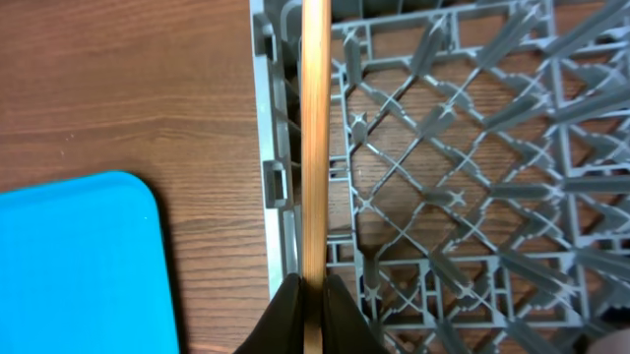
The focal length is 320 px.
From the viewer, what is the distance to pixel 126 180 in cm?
31.7

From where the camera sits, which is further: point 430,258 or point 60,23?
point 60,23

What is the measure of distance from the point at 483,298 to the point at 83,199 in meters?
0.397

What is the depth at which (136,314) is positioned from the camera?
0.317 metres

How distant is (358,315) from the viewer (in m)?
0.069

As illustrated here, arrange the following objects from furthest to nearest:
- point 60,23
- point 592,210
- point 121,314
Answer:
point 60,23 → point 121,314 → point 592,210

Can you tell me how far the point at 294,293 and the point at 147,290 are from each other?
0.981 feet

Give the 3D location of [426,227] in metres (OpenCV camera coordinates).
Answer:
(0.097, 0.044, 0.271)

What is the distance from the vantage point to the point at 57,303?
335mm

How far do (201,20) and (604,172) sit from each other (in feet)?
1.260

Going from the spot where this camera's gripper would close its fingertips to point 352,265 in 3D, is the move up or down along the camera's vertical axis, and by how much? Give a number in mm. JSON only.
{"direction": "down", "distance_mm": 41}

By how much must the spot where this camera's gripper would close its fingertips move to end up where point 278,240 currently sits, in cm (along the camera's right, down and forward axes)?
(-2.1, 0.5, 10.0)

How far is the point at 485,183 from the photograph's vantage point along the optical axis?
26.2cm

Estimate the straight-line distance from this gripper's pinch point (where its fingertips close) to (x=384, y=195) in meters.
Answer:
0.195

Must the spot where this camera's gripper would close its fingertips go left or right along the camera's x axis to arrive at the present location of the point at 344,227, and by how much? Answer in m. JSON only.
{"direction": "right", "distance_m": 0.028}

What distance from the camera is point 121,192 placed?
32.7 centimetres

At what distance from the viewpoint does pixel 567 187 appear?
0.247m

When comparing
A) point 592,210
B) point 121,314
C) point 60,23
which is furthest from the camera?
point 60,23

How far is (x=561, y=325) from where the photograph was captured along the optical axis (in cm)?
24.5

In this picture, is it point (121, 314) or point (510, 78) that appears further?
point (121, 314)

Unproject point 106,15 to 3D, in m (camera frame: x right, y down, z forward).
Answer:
(-0.226, -0.176, 0.347)

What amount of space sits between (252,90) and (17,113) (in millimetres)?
283

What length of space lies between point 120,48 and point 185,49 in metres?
0.078

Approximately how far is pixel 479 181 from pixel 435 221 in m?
0.049

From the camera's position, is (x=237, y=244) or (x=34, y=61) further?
(x=34, y=61)

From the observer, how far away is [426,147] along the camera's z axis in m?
0.275

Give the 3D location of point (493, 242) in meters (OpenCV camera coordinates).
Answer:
(0.149, 0.055, 0.261)
